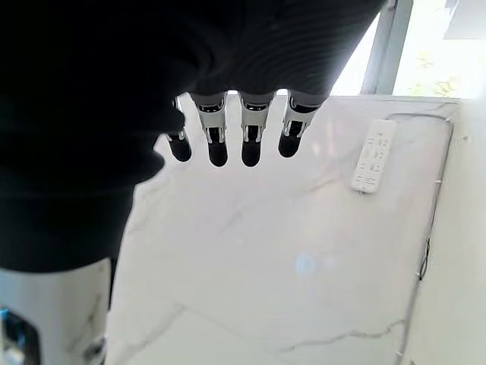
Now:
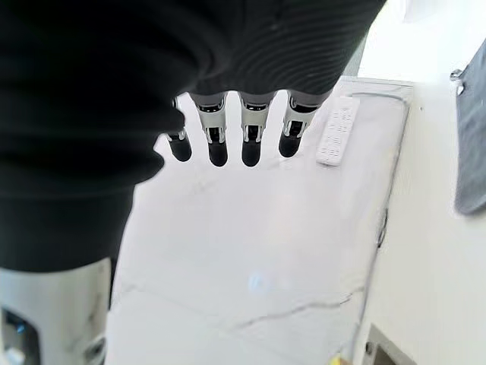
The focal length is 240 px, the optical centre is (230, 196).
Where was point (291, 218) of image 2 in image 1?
[328, 247]
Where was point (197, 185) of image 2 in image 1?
[232, 213]
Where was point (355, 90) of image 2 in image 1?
[391, 111]
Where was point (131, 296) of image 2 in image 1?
[181, 315]
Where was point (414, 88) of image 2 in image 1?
[460, 105]
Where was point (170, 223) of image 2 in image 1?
[210, 249]
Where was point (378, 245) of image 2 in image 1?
[419, 278]
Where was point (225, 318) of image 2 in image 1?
[267, 341]
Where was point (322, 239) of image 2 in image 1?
[360, 269]
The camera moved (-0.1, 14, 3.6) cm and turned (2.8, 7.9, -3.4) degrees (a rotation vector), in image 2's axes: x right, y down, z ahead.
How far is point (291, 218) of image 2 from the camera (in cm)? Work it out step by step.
In image 1: (328, 247)
Lens distortion: small
Corrected for the turn = (328, 247) rotated by (-2.8, -7.9, 3.4) degrees = (289, 261)
Disparity in y = 261 - 218 = 43 px
Pixels from centre = 261 - 196 = 65 px
Depth = (focal length * move down - pixels from centre * move ahead) / disparity = (240 * 14 - 65 * 3.6) / 43 = (3360 - 234) / 43 = 3126 / 43 = 72.7 cm
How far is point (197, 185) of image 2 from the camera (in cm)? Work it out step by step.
In image 1: (232, 213)
Lens distortion: small
Corrected for the turn = (232, 213) rotated by (-2.8, -7.9, 3.4) degrees = (197, 224)
Disparity in y = 224 - 185 = 39 px
Pixels from centre = 224 - 196 = 28 px
Depth = (focal length * move down - pixels from centre * move ahead) / disparity = (240 * 14 - 28 * 3.6) / 39 = (3360 - 100.8) / 39 = 3259.2 / 39 = 83.6 cm
